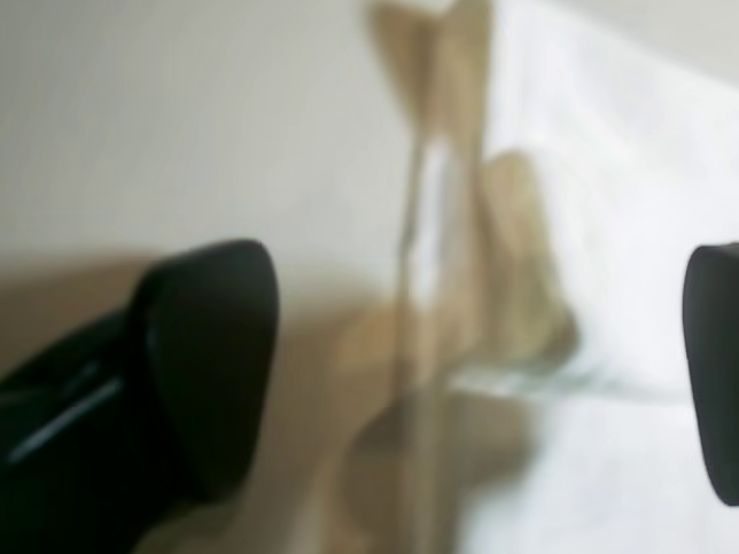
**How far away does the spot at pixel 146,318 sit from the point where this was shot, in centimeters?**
Looks like 7.7 cm.

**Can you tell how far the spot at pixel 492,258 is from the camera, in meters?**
Depth: 0.154 m.

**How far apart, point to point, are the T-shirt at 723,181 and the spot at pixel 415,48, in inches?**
~4.2 in

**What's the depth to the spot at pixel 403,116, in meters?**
0.163 m, roughly.

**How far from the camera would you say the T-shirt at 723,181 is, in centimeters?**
Roughly 18.6 cm from the viewpoint.

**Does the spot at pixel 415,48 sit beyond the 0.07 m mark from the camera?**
yes

